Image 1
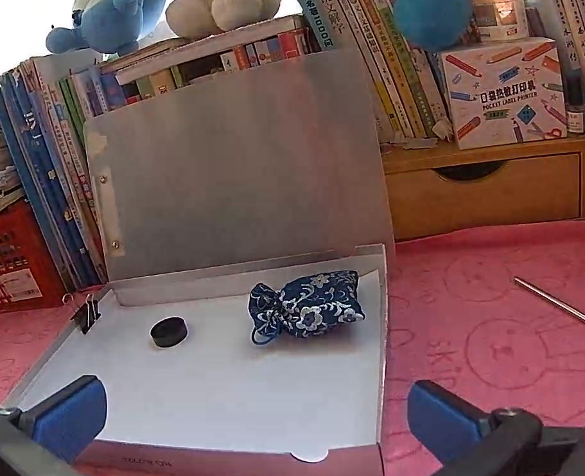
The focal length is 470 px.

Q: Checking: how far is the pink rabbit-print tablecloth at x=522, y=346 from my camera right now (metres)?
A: approximately 0.315 m
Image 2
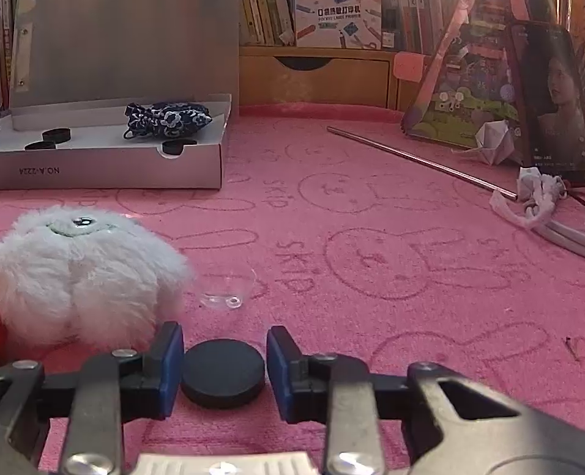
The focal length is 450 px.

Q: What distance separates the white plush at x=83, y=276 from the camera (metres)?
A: approximately 0.171 m
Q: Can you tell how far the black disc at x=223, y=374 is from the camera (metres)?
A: approximately 0.164 m
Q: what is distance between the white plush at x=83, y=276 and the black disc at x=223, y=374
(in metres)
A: approximately 0.070 m
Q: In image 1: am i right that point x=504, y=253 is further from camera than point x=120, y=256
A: no
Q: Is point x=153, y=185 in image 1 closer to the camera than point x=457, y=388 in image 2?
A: no
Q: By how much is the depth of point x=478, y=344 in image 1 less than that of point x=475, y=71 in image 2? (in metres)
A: 0.130 m
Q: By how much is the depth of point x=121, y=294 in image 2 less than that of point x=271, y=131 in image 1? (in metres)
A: 0.285 m
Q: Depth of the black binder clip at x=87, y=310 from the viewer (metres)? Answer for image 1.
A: approximately 0.455 m
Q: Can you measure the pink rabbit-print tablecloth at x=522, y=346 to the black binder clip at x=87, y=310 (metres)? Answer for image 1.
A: approximately 0.405 m
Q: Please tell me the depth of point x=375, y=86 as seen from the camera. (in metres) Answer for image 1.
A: approximately 0.494 m
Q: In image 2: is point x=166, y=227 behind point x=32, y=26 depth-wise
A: no
